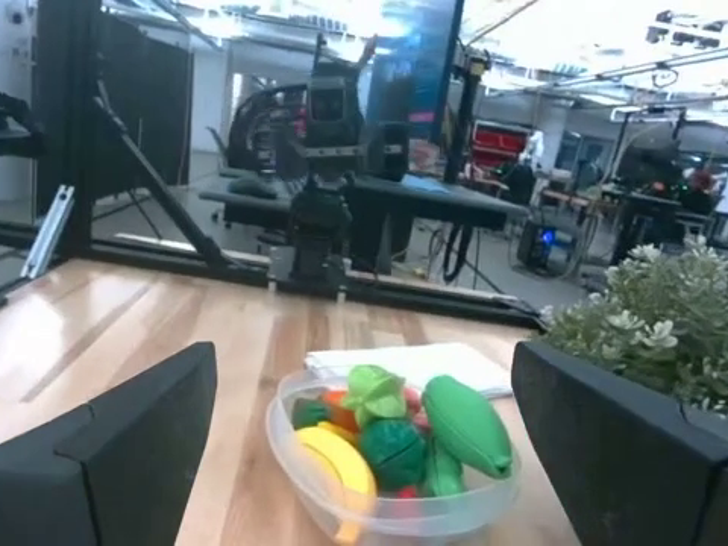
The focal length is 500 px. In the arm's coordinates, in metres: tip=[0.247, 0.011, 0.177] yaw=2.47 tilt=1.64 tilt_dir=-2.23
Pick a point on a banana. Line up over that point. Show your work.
Banana: pixel (334, 454)
Going straight down, the gripper lands: below the image
Error right in the image ~ 0.034 m
Error up in the image ~ 0.194 m
Image right, in the arm's axes = (cos(yaw), sin(yaw)) = (cos(2.47), sin(2.47)) = (-0.783, 0.622)
Image up, in the arm's axes = (-sin(yaw), cos(yaw)) = (-0.622, -0.783)
Move = error right * image right + error up * image up = 0.034 * (-0.783, 0.622) + 0.194 * (-0.622, -0.783) = (-0.147, -0.131) m
Goal = tip + move = (0.247, 0.011) + (-0.147, -0.131) = (0.100, -0.120) m
Length of the move = sqrt((-0.147)**2 + (-0.131)**2) = 0.197 m
Lined up before moving (within 0.02 m)? 0.197 >= 0.02, so no
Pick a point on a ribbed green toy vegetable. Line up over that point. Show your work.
Ribbed green toy vegetable: pixel (461, 414)
Going straight down, the gripper lands: below the image
Error right in the image ~ 0.123 m
Error up in the image ~ 0.219 m
Image right, in the arm's axes = (cos(yaw), sin(yaw)) = (cos(2.47), sin(2.47)) = (-0.783, 0.622)
Image up, in the arm's axes = (-sin(yaw), cos(yaw)) = (-0.622, -0.783)
Move = error right * image right + error up * image up = 0.123 * (-0.783, 0.622) + 0.219 * (-0.622, -0.783) = (-0.233, -0.095) m
Goal = tip + move = (0.247, 0.011) + (-0.233, -0.095) = (0.014, -0.084) m
Length of the move = sqrt((-0.233)**2 + (-0.095)**2) = 0.252 m
Lined up before moving (within 0.02 m)? 0.252 >= 0.02, so no
